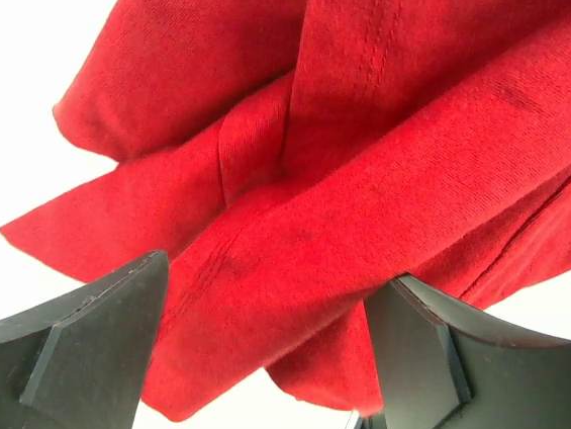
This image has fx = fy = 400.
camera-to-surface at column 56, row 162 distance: 39 centimetres.
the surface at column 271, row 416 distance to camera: 40 centimetres.
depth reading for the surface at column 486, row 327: 8 centimetres.
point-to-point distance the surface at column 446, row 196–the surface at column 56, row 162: 40 centimetres.
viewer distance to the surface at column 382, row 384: 12 centimetres.
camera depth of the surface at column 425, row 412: 8 centimetres.
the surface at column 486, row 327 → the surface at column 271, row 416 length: 37 centimetres.
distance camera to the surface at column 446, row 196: 11 centimetres.
